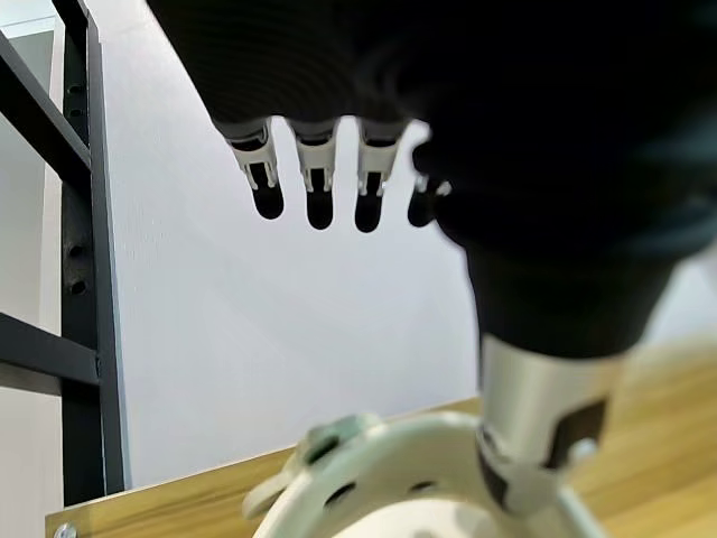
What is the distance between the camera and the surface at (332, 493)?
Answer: Around 14.3 centimetres.
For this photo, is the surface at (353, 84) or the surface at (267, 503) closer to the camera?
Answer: It's the surface at (353, 84).
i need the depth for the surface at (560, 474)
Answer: About 7.7 centimetres.
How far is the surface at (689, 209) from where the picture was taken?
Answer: It's 4.3 centimetres away.
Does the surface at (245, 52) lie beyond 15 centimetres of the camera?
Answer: No
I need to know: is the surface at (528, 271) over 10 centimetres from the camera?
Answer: No
